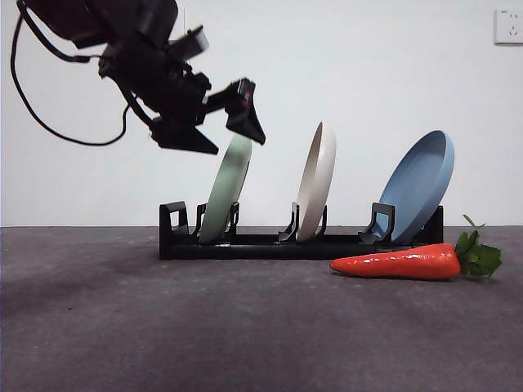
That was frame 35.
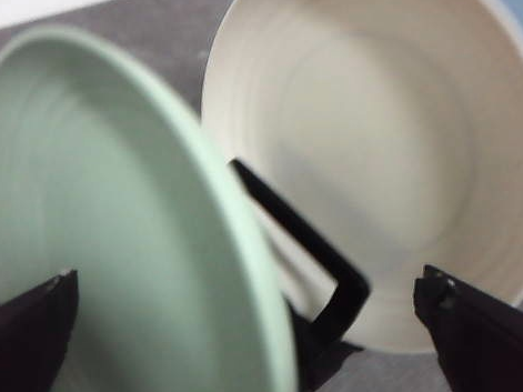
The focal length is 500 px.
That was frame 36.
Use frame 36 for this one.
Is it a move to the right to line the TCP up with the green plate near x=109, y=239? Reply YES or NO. NO
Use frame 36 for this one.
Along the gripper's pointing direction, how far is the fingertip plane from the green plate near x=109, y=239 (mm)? 74
